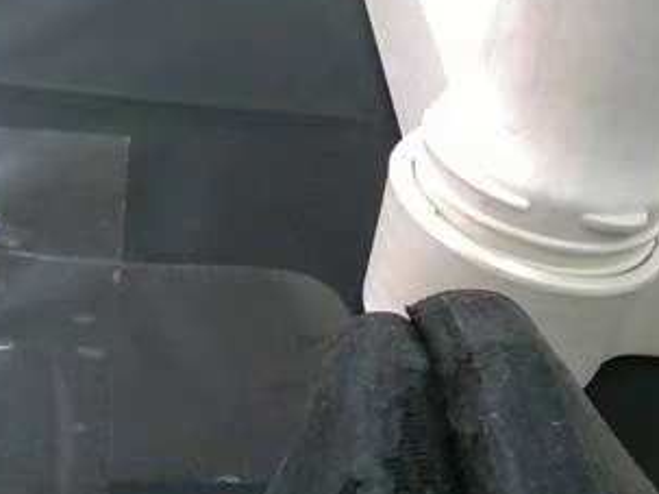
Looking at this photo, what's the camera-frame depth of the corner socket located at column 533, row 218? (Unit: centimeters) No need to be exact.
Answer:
17
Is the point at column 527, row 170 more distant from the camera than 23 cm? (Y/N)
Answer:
N
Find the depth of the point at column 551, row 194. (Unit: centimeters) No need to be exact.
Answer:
16
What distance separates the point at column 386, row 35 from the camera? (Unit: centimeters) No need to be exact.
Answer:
30
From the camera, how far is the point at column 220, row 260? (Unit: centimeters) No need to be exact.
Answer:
21
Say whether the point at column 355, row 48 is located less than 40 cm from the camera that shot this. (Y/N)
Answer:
Y
